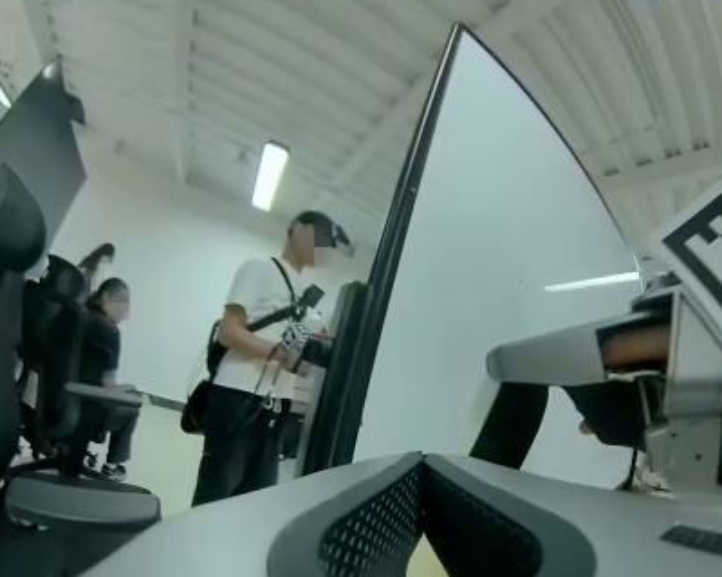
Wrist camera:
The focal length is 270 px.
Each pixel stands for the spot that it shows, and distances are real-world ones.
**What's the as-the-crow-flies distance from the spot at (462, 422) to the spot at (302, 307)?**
About 100.5 centimetres, straight-line.

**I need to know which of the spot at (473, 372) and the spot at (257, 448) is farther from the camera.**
The farther one is the spot at (257, 448).

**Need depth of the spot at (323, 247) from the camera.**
About 133.1 centimetres from the camera.

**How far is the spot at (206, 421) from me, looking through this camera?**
98.6 centimetres from the camera.

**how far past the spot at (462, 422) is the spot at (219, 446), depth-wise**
70.2 centimetres more distance.

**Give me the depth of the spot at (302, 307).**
Its depth is about 118.3 centimetres.

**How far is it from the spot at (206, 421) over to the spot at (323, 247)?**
About 89.9 centimetres.

